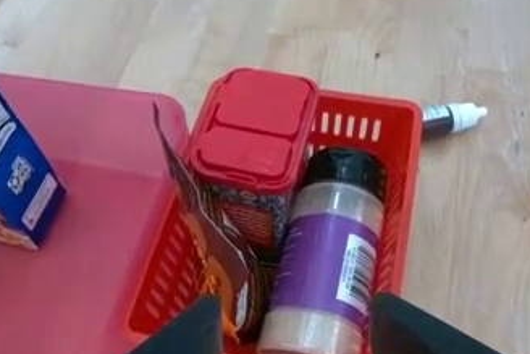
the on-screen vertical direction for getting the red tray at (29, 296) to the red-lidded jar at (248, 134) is up
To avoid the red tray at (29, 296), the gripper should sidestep right.
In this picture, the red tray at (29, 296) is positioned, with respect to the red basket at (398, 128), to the left.
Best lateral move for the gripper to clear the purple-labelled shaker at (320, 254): left.
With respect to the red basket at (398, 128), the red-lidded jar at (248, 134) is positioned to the left in the frame.
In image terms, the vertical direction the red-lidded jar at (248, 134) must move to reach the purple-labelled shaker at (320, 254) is down.
